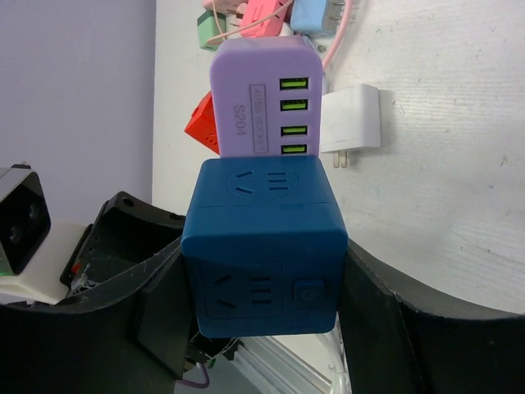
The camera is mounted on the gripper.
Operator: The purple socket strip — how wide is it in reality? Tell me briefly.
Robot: Roughly 0.047 m.
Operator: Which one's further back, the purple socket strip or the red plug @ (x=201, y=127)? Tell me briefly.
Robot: Farther: the red plug
